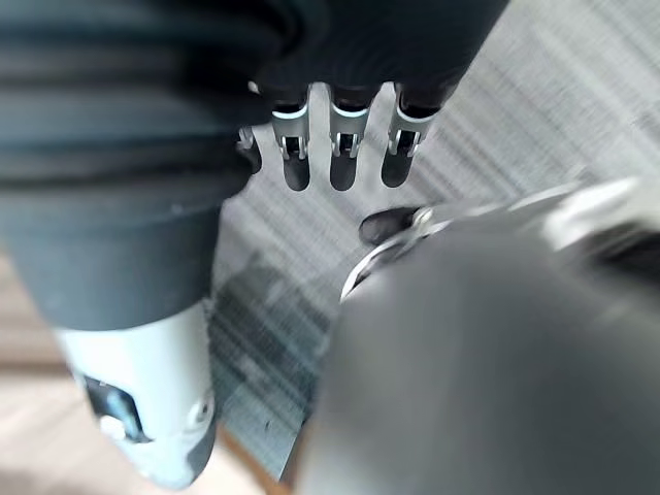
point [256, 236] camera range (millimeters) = 627
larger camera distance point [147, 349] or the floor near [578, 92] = floor near [578, 92]
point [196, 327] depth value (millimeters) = 83
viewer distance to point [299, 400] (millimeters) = 640
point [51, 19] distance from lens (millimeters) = 35
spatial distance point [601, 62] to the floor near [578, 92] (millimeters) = 63
